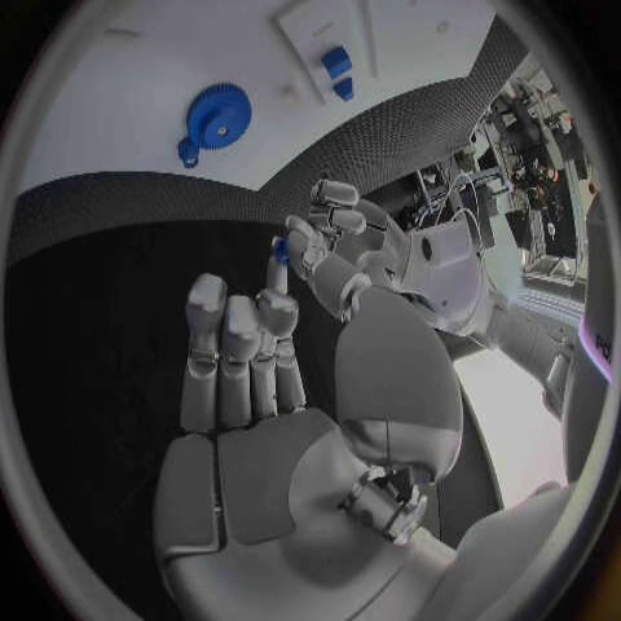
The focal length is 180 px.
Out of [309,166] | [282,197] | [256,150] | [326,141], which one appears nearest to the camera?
[256,150]

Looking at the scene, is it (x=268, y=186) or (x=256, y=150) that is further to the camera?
(x=268, y=186)

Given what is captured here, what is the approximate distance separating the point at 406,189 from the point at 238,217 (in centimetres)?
134.7

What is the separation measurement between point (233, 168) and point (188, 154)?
89 millimetres

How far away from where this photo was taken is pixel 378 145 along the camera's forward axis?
280 millimetres

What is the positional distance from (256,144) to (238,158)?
29 mm

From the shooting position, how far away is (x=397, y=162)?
382mm

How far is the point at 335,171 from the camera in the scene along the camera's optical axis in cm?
34.4

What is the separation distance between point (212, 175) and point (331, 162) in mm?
228

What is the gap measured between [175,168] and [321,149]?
0.735 ft

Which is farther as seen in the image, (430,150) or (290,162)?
(430,150)

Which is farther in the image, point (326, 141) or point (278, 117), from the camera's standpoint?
point (326, 141)

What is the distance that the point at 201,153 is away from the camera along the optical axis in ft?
0.475

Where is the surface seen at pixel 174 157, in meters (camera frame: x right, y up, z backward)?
(-0.138, 0.129, -0.124)

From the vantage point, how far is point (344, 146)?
0.259 m

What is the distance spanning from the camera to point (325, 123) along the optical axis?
0.612ft

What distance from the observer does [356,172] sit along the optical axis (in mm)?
382

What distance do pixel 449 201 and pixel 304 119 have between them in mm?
1213

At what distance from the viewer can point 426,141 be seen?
289 millimetres

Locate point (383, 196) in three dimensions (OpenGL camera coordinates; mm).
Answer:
(634, 741, -1215)

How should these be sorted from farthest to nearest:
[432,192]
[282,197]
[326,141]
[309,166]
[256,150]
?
[432,192]
[282,197]
[309,166]
[326,141]
[256,150]

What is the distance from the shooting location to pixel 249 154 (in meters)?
0.189

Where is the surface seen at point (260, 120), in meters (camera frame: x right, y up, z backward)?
(-0.049, 0.168, -0.145)
